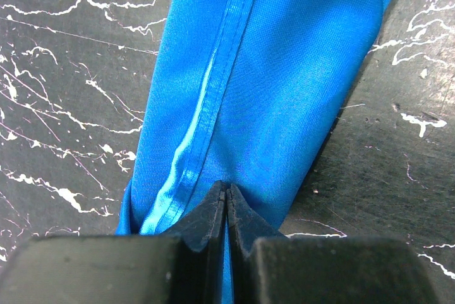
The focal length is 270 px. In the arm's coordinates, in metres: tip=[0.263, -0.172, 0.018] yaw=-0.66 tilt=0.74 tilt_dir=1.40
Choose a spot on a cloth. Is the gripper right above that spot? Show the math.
Cloth: at (260, 59)
Going straight down, the gripper lands at: (231, 182)
Error right in the picture ≈ 0.019 m
Error up in the picture ≈ 0.065 m
Picture right, in the arm's axes = (cos(yaw), sin(yaw)) = (cos(-0.66), sin(-0.66)) = (0.790, -0.613)
Picture up, in the arm's axes = (-sin(yaw), cos(yaw)) = (0.613, 0.790)
Move = error right × picture right + error up × picture up = 0.019 × (0.790, -0.613) + 0.065 × (0.613, 0.790) = (0.055, 0.040) m
Goal = tip + move = (0.263, -0.172) + (0.055, 0.040) = (0.318, -0.132) m
Length of the move = √(0.055² + 0.040²) = 0.068 m
Lined up (within 0.02 m)? 0.068 ≥ 0.02, so no
